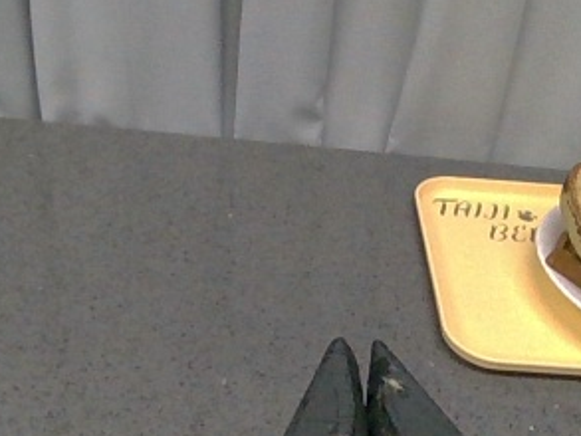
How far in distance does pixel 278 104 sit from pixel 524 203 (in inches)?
9.25

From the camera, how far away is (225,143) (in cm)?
75.4

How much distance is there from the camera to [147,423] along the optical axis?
451 mm

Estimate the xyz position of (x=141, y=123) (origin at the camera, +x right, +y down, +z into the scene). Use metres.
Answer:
(-0.142, -0.089, 0.751)

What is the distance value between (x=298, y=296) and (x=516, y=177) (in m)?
0.277

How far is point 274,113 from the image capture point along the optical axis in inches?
28.71

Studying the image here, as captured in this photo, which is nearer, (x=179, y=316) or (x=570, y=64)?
(x=179, y=316)

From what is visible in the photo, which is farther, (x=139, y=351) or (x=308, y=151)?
(x=308, y=151)

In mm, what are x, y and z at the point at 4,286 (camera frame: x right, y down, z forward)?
(-198, 47, 545)

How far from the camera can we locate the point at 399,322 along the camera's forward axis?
548 millimetres

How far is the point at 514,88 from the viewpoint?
0.710 m

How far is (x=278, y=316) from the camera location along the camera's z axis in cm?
54.1

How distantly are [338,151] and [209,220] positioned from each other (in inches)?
6.88

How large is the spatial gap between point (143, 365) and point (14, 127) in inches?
14.04

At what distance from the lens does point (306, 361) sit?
507 mm

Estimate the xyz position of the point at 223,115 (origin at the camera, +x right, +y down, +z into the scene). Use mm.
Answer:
(-64, -97, 753)

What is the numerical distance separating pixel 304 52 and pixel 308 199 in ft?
0.427

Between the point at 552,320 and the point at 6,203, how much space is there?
42.8cm

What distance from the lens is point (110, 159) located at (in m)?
0.710

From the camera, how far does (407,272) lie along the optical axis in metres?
0.597

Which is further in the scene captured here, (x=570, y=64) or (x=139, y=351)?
(x=570, y=64)
